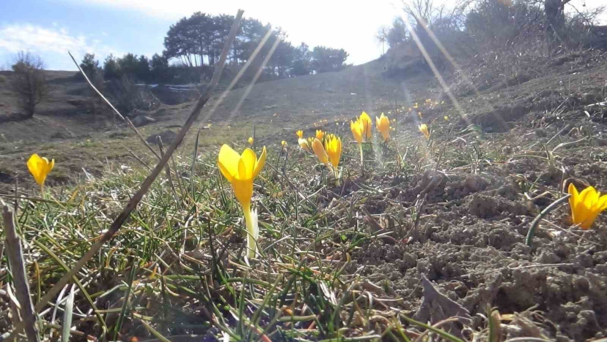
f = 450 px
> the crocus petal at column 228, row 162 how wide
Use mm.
I'd say 14 mm.
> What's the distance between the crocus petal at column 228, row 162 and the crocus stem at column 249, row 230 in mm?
I get 55 mm.
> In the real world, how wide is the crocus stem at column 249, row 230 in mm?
Close to 5 mm.
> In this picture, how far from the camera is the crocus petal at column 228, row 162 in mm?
Its depth is about 281 mm.
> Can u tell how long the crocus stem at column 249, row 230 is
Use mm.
I'd guess 38 mm.
